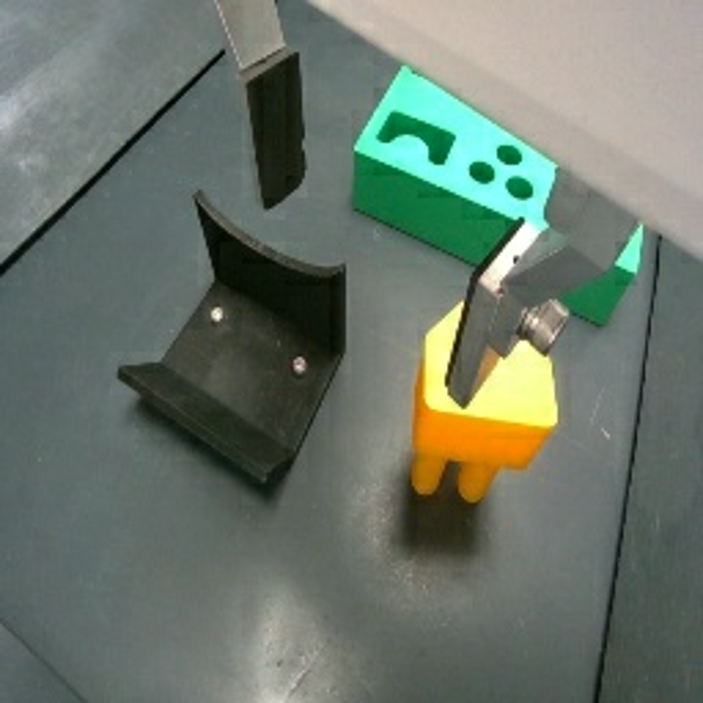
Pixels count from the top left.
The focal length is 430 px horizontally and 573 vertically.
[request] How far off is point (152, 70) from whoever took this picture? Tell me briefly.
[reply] Maybe 18.1 inches.
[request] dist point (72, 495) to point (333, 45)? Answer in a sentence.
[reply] I'd say 18.4 inches.
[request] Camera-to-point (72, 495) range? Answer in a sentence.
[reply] I'd estimate 11.3 inches.
